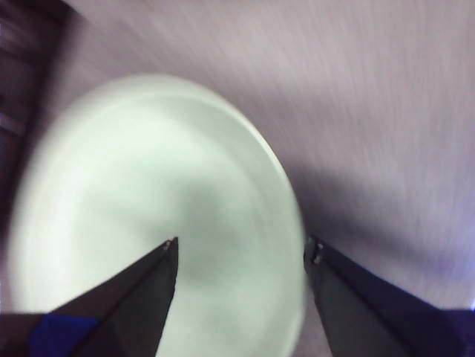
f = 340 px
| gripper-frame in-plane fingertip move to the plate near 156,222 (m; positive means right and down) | (-0.06, 0.03) |
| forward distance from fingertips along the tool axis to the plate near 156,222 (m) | 0.08 |
